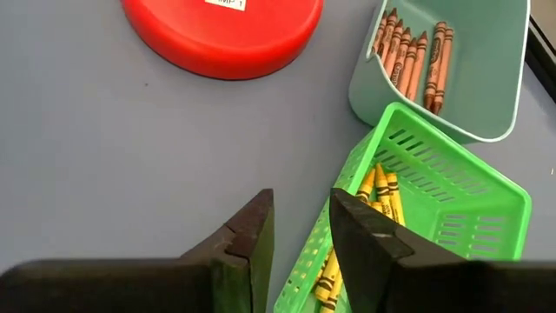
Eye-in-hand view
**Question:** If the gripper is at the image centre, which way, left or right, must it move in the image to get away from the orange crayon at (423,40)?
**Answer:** left

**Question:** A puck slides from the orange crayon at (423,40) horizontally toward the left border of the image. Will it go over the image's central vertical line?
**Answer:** yes

